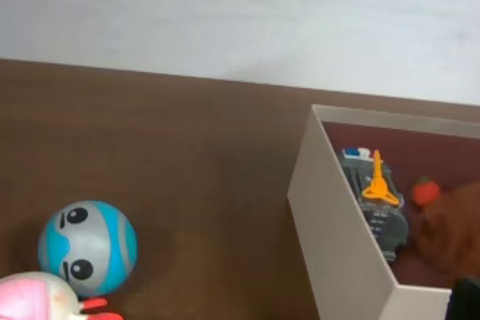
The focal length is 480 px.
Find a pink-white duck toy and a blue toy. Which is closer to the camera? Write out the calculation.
Pink-white duck toy: pixel (35, 306), depth: about 23.3 cm
Blue toy: pixel (87, 247), depth: about 27.0 cm
Depths: 23.3 < 27.0
Answer: pink-white duck toy
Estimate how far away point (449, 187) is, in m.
0.425
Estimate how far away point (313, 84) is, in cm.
65.7
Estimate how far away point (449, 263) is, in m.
0.342
